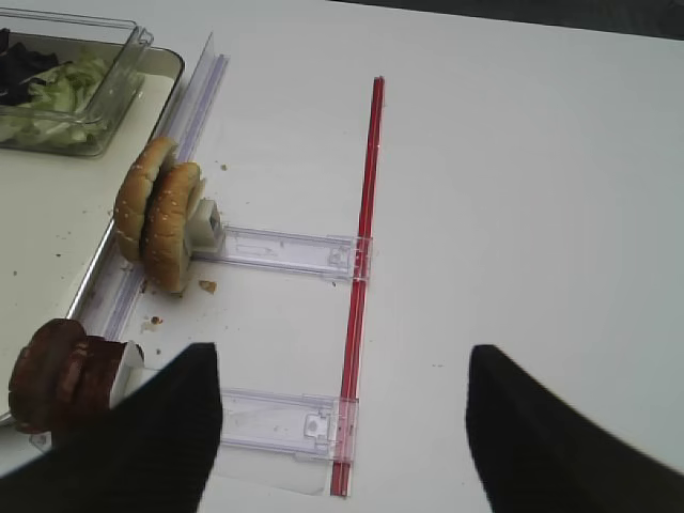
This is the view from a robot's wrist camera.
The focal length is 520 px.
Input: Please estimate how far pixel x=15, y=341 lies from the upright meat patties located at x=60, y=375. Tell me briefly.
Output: Roughly 9.9 centimeters in a straight line.
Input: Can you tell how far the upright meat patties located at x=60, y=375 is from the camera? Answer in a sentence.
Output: The depth is 27.7 centimeters.
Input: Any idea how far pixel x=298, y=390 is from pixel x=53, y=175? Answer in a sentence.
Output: It's about 27.5 centimeters.
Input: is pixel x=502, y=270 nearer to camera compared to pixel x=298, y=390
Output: no
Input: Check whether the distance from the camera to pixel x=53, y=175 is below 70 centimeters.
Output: yes
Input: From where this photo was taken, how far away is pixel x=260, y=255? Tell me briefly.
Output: 40.4 centimeters or so.
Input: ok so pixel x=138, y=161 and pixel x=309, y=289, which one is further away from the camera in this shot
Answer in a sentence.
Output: I'd go with pixel x=309, y=289.
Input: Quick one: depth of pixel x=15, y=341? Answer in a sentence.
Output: The depth is 34.8 centimeters.
